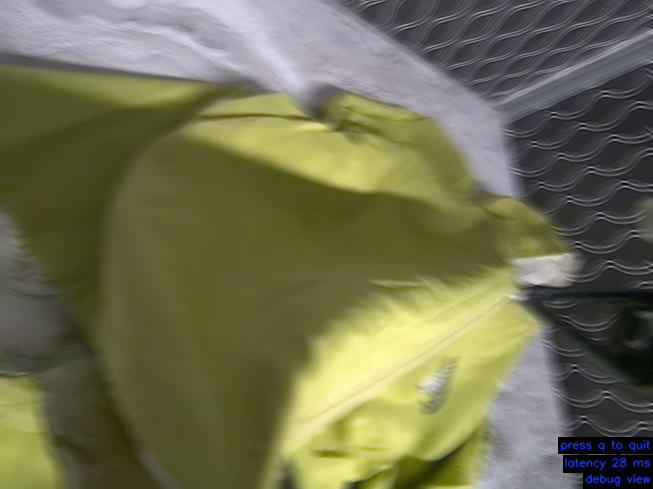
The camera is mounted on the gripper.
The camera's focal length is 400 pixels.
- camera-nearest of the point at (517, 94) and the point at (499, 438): The point at (499, 438)
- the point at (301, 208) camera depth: 325 millimeters
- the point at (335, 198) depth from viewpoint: 353 millimeters
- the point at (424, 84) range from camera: 639 millimeters
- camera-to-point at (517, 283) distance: 340 millimeters
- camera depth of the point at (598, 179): 802 millimeters
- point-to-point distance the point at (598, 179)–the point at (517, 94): 214 millimeters
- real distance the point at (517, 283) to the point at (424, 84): 395 millimeters
